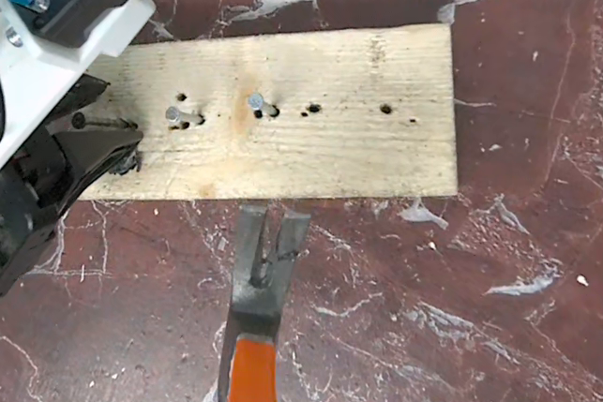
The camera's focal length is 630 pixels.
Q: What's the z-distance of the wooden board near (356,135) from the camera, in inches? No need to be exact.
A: Approximately 13 in
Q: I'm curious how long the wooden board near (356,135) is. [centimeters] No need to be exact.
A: Approximately 19 cm
